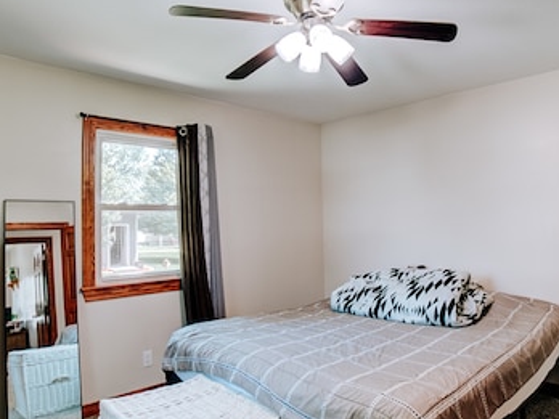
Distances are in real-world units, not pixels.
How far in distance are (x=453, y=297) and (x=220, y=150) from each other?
92.1 inches

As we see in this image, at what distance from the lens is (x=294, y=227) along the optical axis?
4.28 meters

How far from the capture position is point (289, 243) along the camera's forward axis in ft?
13.9

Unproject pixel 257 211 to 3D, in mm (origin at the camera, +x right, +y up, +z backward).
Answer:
(-174, -10, -4000)

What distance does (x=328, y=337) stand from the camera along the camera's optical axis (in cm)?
233

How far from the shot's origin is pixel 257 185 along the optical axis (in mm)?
4012

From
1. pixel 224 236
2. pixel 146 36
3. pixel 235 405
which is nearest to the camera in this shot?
pixel 235 405

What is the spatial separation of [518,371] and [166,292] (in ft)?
8.39

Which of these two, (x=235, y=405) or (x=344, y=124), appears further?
(x=344, y=124)

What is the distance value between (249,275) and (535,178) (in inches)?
102

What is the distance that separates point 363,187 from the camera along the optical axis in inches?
162

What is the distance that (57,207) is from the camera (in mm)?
2980

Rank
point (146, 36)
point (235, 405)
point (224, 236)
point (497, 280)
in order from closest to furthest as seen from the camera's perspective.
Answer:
point (235, 405) < point (146, 36) < point (497, 280) < point (224, 236)

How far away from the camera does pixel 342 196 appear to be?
4.32 meters

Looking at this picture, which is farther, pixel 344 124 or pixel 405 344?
pixel 344 124

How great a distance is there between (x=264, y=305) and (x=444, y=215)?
189 centimetres

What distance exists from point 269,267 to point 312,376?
233cm

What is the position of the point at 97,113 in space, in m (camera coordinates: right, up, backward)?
(-1.30, 0.71, -3.18)

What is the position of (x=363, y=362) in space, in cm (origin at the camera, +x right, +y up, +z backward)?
(41, -71, -188)

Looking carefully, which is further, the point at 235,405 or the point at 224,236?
the point at 224,236

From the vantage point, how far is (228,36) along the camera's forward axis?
2392mm

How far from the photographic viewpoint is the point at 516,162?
299 cm

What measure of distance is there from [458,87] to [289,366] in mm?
2623
